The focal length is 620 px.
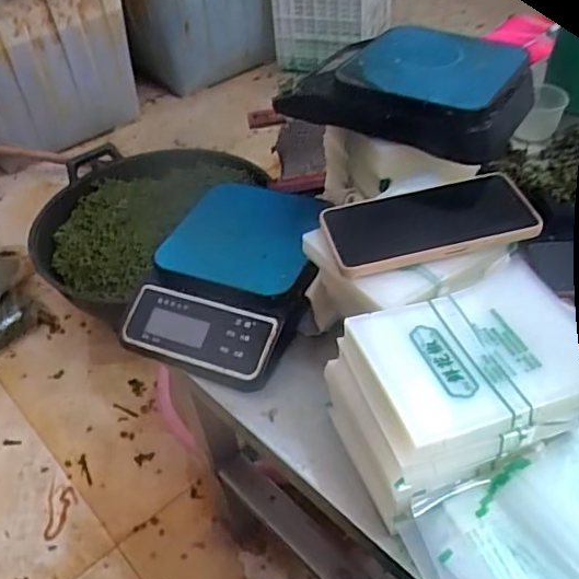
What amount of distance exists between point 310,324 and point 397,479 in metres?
0.223

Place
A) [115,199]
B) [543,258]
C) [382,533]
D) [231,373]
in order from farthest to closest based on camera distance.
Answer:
1. [115,199]
2. [543,258]
3. [231,373]
4. [382,533]

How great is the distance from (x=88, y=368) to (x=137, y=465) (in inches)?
10.55

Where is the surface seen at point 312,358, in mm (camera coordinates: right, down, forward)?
(21, 64, 571)

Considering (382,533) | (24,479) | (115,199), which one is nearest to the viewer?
(382,533)

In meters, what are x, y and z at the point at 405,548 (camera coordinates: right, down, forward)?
(0.079, 0.178, 0.424)

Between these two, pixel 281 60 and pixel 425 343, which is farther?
pixel 281 60

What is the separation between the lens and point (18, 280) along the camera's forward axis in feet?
4.500

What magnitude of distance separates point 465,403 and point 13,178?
5.715 ft

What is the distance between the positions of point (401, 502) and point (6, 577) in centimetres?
75.8

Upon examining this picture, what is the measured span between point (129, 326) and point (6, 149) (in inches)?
57.33

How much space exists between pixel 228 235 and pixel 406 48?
10.46 inches

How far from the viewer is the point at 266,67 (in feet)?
7.697

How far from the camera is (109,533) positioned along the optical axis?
0.929m

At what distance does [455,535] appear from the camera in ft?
1.256

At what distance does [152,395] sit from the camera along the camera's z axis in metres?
1.126

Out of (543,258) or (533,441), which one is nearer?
(533,441)

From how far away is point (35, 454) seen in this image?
1.054 meters

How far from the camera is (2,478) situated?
102.3 cm

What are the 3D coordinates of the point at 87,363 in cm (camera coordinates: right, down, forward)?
(-39.9, 14.7, 121.4)

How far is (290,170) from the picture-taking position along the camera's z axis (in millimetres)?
1220

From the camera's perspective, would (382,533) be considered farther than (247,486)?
No

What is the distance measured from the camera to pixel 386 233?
2.086 feet
